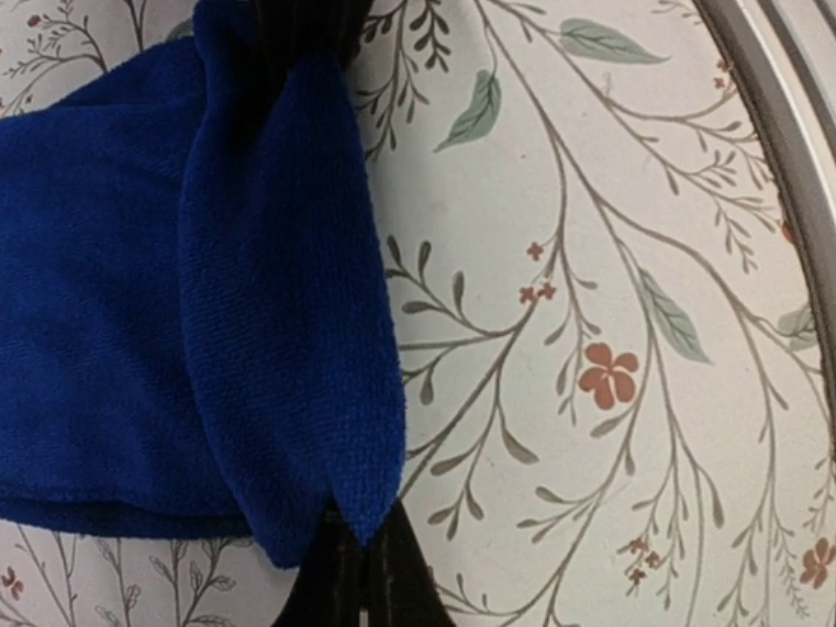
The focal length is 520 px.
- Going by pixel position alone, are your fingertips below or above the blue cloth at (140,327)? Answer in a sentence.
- The fingertips appear below the blue cloth at (140,327) in the photo.
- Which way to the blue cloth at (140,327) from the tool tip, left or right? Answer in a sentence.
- To bring the tool in line with the blue cloth at (140,327), nudge it left.
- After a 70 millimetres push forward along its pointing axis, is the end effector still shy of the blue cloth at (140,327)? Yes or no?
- no
